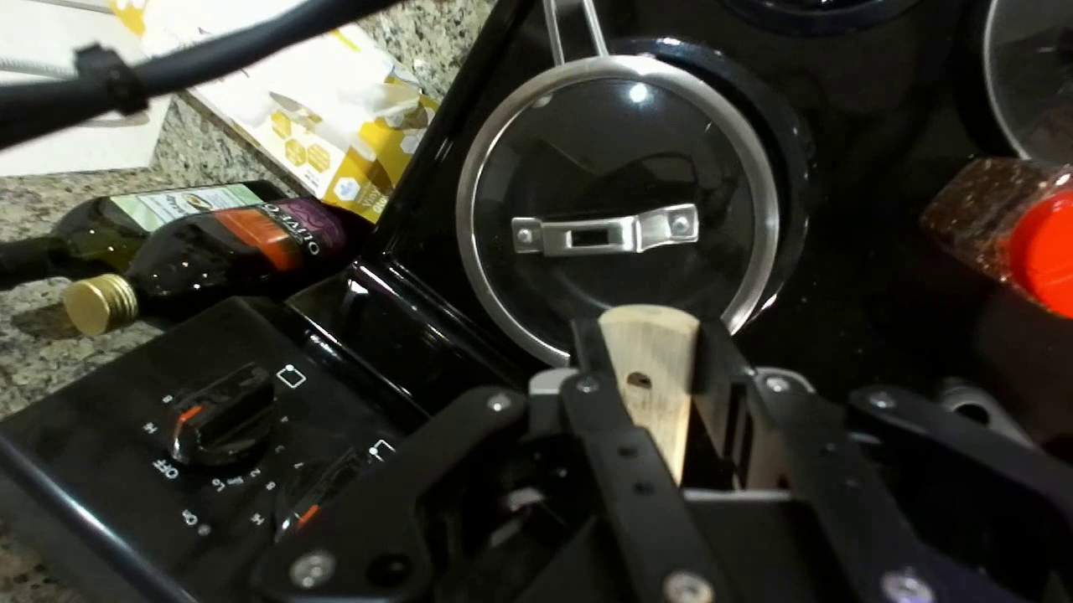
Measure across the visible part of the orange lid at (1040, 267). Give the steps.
Real size ≈ 4.3 cm
Opposite edges: (1040, 203), (1040, 302)
Size in the image = 302 - 203 = 99 px
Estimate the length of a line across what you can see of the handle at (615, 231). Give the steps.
Real size ≈ 9.8 cm
Opposite edges: (514, 240), (699, 225)
Size in the image = sqrt((699 - 514)^2 + (240 - 225)^2) = 186 px
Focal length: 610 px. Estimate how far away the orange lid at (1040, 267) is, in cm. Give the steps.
Depth = focal length * real size / size in the image = 610 * 4.3 / 99 = 26.5 cm
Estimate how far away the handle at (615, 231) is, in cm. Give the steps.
Depth = focal length * real size / size in the image = 610 * 9.8 / 186 = 32.1 cm
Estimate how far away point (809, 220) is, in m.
0.420
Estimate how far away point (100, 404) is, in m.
0.308
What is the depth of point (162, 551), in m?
0.279
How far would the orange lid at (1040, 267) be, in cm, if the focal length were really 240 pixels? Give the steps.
Depth = focal length * real size / size in the image = 240 * 4.3 / 99 = 10.4 cm
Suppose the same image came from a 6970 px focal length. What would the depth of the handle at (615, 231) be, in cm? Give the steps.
Depth = focal length * real size / size in the image = 6970 * 9.8 / 186 = 367.2 cm
